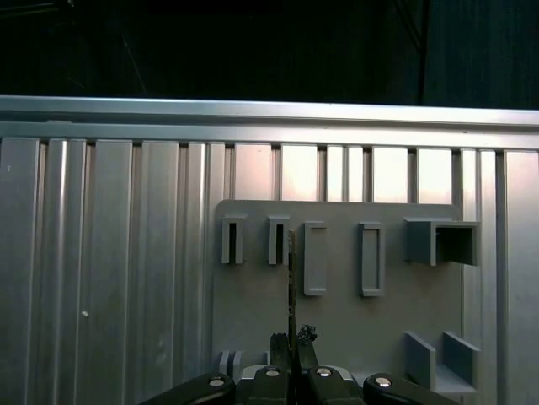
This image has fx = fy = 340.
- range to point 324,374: 0.115 m
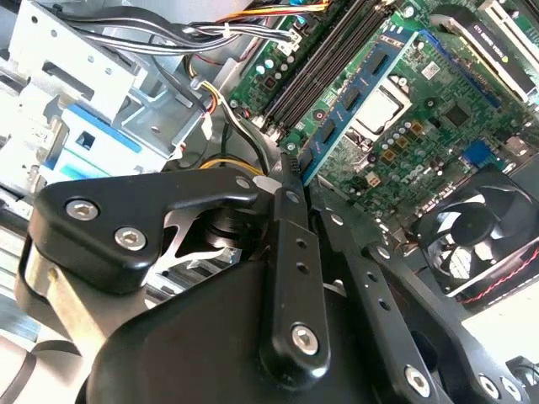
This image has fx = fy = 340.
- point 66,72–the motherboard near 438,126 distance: 0.312 m
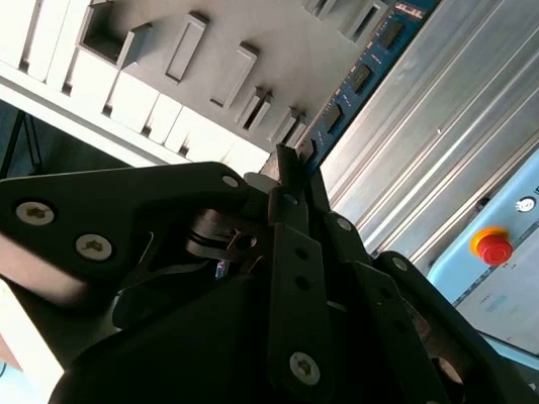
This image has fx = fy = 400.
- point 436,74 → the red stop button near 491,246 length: 0.167 m
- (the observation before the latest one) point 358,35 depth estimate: 0.285 m
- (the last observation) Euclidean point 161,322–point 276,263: 0.030 m
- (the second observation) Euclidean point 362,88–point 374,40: 0.183 m
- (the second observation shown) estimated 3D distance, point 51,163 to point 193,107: 0.111 m
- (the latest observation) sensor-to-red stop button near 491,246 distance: 0.375 m
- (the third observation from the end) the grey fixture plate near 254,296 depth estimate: 0.274 m
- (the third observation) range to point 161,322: 0.071 m
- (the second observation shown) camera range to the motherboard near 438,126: 0.324 m
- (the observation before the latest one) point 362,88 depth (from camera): 0.141 m
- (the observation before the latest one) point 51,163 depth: 0.201 m
